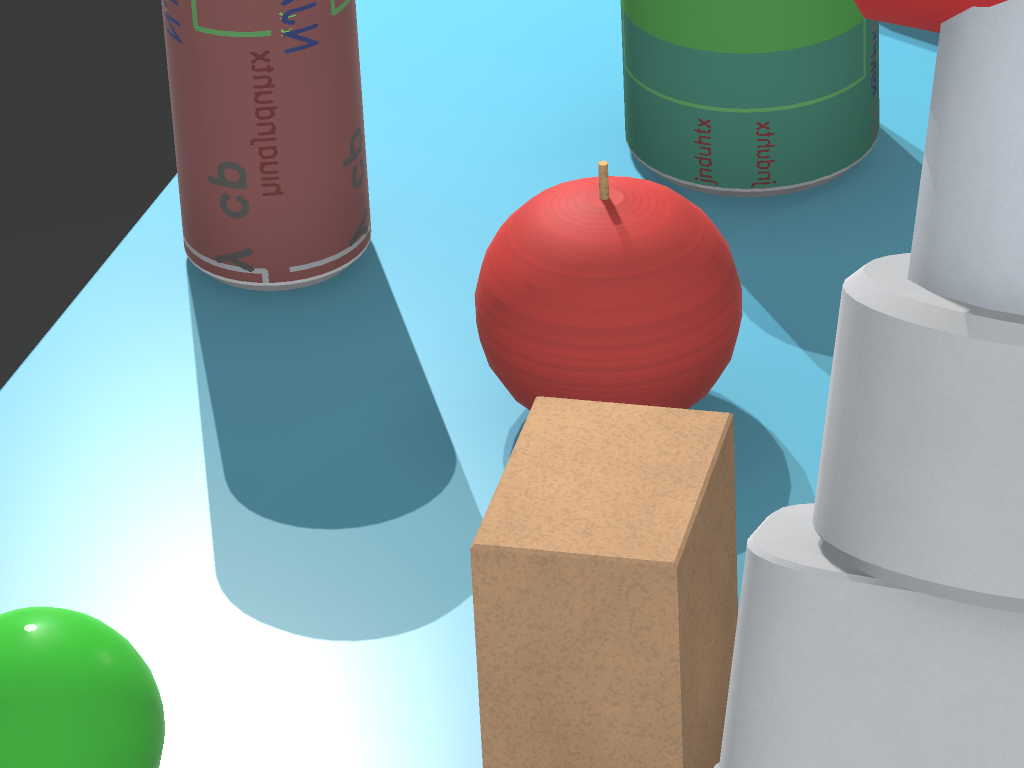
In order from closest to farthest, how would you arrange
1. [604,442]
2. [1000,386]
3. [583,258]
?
1. [1000,386]
2. [604,442]
3. [583,258]

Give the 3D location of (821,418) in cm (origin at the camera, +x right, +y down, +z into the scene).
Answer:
(8.2, 0.9, 124.5)

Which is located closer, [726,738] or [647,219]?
[726,738]

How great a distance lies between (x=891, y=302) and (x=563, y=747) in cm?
33.0

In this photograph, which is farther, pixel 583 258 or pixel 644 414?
pixel 583 258

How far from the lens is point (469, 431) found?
1.25 metres

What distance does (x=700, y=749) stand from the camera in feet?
3.51

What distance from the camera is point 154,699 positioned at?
1084 millimetres

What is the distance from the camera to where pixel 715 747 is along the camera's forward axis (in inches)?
42.90

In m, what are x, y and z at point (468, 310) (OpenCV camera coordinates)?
(-0.012, -0.020, 1.301)

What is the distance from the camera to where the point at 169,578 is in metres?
1.19

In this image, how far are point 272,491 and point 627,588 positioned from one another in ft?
0.71

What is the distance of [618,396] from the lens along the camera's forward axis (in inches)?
47.70

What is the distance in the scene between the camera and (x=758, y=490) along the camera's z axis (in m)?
1.22

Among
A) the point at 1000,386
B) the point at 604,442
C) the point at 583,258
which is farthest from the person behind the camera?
the point at 583,258

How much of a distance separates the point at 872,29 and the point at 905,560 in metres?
0.62

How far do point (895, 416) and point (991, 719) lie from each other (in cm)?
5.1

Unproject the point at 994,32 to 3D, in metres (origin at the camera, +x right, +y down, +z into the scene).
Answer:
(0.075, -0.055, 0.734)

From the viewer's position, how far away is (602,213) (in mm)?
1214

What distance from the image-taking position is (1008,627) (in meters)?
0.74

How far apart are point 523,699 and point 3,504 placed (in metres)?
0.23

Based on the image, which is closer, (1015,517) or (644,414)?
(1015,517)
